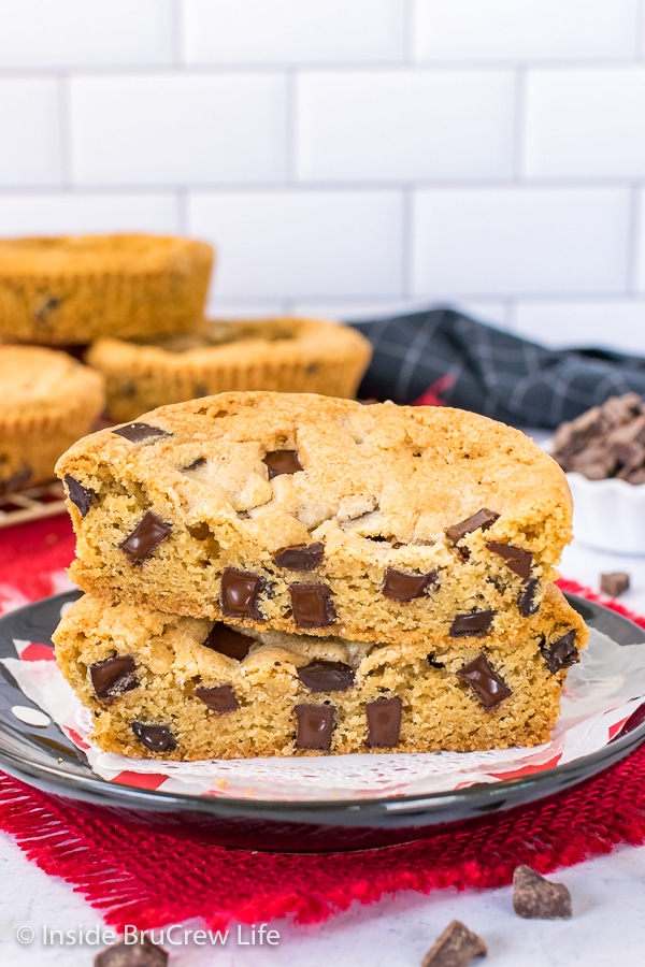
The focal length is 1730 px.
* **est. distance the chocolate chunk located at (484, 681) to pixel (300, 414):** 7.7 cm
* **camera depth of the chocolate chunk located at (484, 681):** 36.2 cm
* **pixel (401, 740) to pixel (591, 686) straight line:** 4.3 cm
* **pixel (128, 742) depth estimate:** 36.1 cm
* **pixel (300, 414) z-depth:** 39.6 cm
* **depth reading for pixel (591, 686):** 37.1 cm
